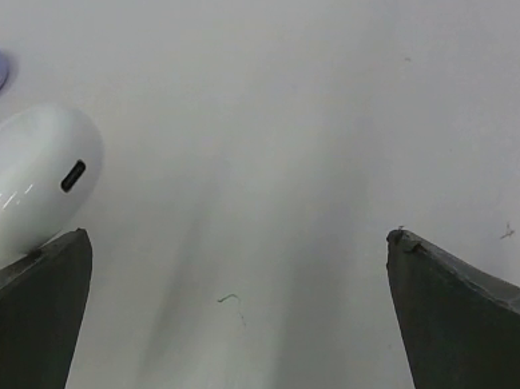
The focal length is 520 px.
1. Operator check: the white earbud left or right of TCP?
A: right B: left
B
